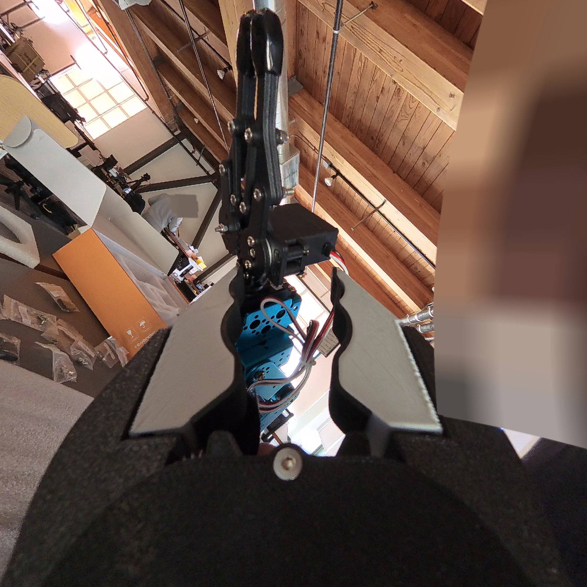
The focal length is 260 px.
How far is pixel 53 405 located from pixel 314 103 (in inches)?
147.54

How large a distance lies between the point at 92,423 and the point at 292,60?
3986 mm

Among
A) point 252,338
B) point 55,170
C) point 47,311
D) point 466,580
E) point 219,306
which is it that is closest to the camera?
point 466,580

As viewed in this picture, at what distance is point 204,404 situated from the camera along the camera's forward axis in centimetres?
6.6

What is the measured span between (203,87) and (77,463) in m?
6.22

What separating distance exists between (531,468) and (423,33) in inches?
98.45

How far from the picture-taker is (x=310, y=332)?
159 mm

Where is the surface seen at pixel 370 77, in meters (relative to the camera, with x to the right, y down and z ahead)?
(0.695, -1.967, 2.405)

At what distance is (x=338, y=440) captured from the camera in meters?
4.36

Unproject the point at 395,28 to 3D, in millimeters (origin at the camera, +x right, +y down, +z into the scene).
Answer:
(682, -1774, 1767)

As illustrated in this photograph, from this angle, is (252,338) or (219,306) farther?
(252,338)

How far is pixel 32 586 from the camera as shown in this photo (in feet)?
0.13

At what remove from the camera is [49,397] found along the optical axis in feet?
0.90

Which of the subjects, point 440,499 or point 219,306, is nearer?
point 440,499

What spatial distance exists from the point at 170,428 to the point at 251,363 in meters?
0.09

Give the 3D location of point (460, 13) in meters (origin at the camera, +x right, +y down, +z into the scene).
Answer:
(1.042, -1.750, 1.656)

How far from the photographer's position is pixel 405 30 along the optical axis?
1.76 metres

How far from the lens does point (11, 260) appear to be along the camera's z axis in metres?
0.38

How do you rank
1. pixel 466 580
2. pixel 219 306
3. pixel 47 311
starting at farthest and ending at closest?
pixel 47 311 > pixel 219 306 > pixel 466 580

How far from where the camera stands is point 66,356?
330 mm

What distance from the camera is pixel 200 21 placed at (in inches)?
135.38

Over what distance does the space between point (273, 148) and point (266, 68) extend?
2.6 centimetres

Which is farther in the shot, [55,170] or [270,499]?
[55,170]
